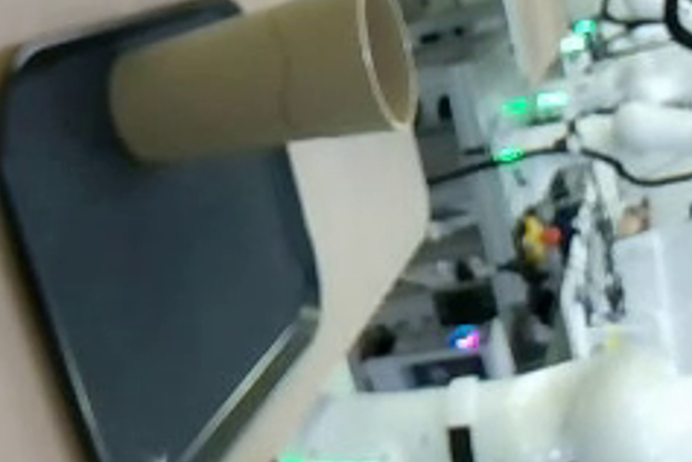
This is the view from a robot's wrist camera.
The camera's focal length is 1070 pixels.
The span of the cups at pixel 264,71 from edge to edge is 7.2cm.
